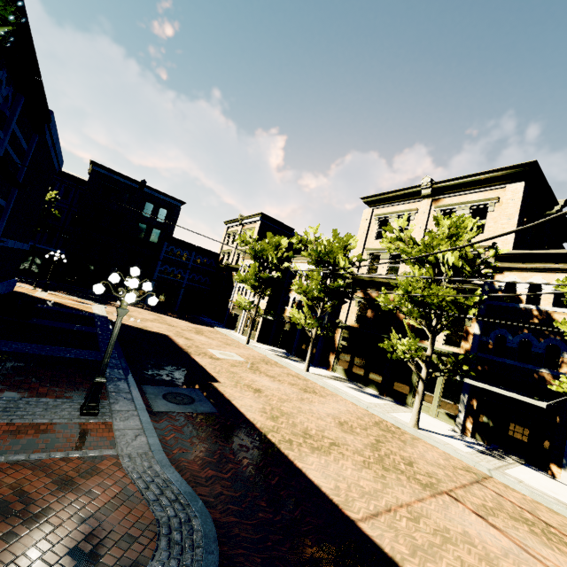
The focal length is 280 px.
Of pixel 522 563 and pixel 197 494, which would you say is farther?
pixel 522 563

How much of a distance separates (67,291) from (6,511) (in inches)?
1267

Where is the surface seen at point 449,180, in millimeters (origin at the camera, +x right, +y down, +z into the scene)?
(11060, -6872, 18875)

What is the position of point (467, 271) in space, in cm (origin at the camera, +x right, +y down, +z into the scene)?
(890, -58, 1373)

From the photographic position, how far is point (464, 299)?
12828 mm

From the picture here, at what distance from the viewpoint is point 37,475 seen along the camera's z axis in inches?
182

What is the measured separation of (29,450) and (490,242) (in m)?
20.9

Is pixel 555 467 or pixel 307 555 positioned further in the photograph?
pixel 555 467

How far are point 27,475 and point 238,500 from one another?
3.56 m

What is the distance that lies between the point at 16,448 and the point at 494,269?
64.0ft

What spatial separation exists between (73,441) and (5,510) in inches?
74.6

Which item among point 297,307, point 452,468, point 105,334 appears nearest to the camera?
point 452,468

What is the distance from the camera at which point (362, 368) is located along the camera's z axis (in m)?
20.9

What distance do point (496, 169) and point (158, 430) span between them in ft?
69.3

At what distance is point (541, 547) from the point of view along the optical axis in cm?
669

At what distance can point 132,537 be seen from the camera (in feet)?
13.5

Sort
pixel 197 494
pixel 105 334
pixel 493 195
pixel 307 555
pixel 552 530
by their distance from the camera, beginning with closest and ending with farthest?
pixel 307 555 → pixel 197 494 → pixel 552 530 → pixel 105 334 → pixel 493 195

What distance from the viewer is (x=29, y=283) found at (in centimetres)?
2800

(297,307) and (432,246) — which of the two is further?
(297,307)

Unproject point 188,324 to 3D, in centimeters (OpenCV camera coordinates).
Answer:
(-978, 423, 2911)

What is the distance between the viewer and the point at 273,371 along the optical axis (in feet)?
58.5

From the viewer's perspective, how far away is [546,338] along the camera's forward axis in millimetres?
12969

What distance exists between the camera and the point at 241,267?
35594mm
